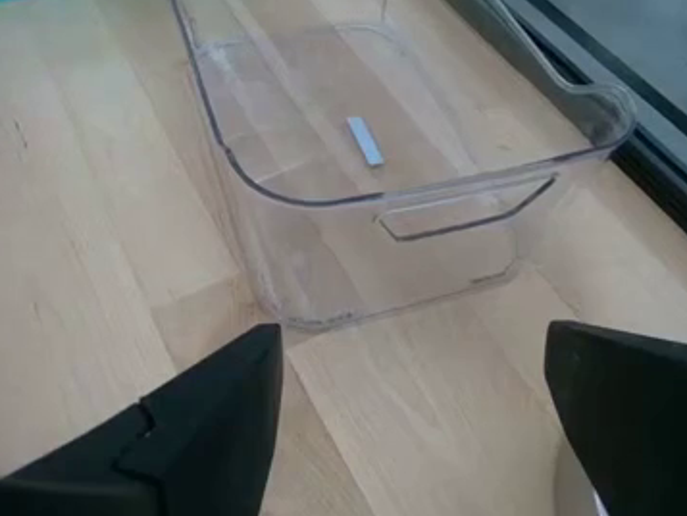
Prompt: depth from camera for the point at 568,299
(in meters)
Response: 0.325

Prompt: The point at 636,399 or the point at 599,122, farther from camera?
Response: point at 599,122

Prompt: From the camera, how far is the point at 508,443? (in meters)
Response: 0.278

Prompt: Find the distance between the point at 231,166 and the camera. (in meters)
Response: 0.219

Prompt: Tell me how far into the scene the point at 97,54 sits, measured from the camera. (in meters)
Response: 0.403

